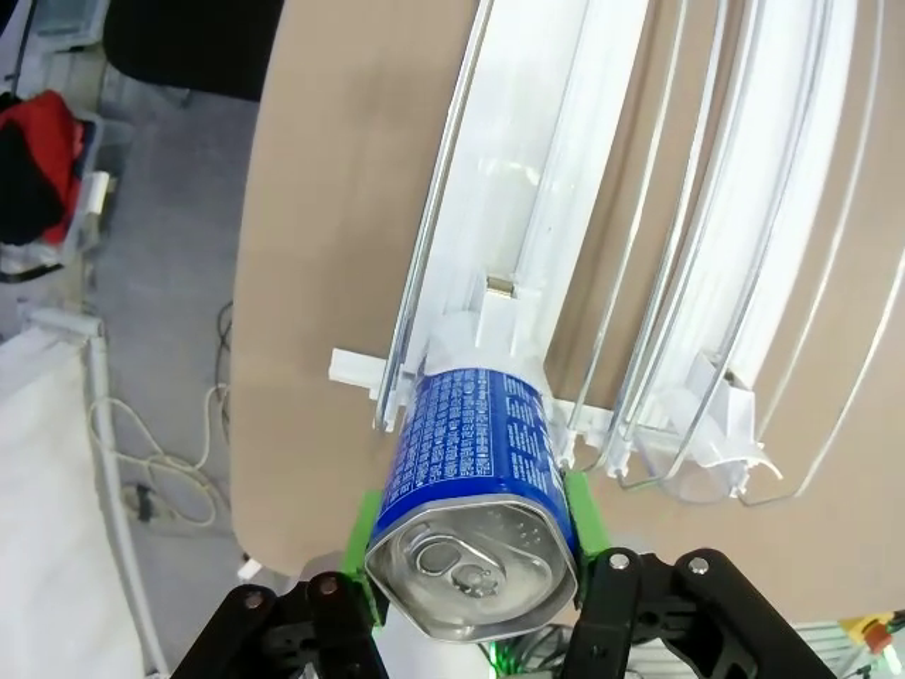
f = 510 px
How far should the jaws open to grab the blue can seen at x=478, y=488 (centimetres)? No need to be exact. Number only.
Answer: 4
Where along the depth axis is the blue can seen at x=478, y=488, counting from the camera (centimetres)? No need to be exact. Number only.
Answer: 11
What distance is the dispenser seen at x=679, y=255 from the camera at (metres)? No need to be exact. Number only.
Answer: 0.22
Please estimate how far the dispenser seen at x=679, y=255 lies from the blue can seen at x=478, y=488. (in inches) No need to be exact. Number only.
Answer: 7
